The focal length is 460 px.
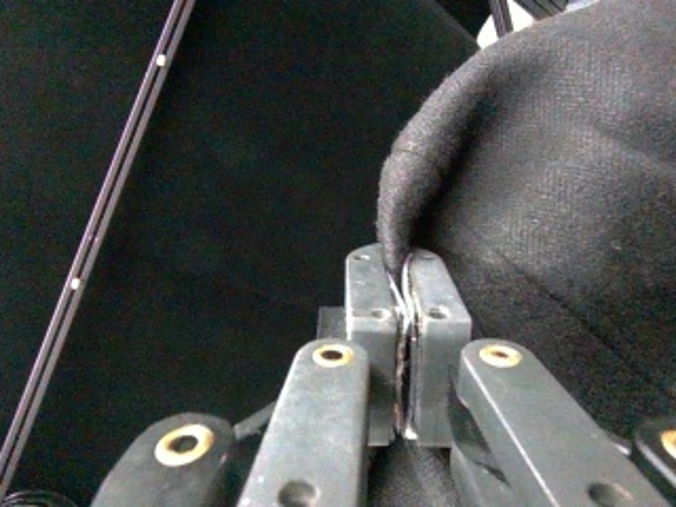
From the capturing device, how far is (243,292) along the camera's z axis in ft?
4.006

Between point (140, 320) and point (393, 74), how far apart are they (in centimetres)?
92.3

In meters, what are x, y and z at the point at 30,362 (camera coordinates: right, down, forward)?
(-0.688, 0.244, 1.039)

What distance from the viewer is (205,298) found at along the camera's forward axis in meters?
1.184

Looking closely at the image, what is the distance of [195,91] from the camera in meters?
1.069

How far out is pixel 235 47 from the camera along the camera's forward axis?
1.086 meters

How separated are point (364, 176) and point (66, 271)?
0.767 meters

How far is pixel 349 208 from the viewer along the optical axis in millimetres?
1287

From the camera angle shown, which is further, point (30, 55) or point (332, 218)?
point (332, 218)

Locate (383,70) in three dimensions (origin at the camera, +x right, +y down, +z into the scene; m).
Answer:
(0.125, -0.499, 1.247)

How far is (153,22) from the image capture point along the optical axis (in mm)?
990

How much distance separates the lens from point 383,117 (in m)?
1.272

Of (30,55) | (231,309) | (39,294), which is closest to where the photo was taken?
(30,55)

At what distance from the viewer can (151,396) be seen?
1184 millimetres

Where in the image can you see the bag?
(645,212)

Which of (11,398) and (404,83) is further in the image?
(404,83)

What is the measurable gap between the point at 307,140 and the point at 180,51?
1.172 feet

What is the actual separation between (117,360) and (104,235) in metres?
0.317
